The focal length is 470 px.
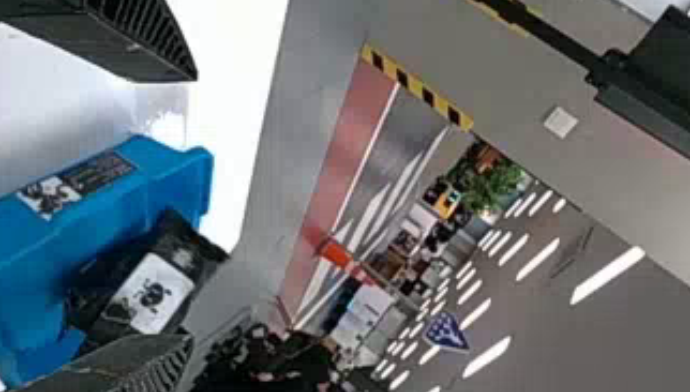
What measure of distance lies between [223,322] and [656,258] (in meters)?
3.24

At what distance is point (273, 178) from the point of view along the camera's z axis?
291.2cm

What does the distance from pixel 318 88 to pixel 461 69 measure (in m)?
0.80

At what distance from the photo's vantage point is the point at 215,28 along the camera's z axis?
18.94 inches

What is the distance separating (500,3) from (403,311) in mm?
8037

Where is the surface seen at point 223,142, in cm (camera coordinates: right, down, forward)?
(-16.2, -7.2, 63.4)

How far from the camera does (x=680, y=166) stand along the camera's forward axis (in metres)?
2.05

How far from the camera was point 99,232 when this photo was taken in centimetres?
53.0

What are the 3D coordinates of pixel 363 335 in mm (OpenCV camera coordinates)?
(353, 2650, 8718)

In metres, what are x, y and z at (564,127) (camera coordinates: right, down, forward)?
(1.108, -0.346, 2.297)

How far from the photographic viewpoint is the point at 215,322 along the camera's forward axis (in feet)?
12.55

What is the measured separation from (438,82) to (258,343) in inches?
129.57

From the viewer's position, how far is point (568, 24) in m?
2.19

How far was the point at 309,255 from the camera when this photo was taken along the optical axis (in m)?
4.97

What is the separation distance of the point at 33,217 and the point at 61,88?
0.345ft

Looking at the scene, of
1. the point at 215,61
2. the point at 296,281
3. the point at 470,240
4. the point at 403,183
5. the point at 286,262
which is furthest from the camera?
the point at 470,240

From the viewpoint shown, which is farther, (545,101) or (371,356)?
(371,356)

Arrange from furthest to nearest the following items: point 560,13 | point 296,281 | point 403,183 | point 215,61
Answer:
1. point 403,183
2. point 296,281
3. point 560,13
4. point 215,61

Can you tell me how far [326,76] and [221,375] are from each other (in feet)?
9.92

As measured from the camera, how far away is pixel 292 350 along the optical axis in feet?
15.58

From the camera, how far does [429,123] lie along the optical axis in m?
5.58

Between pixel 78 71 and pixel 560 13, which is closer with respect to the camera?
pixel 78 71

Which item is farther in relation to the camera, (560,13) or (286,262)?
(286,262)
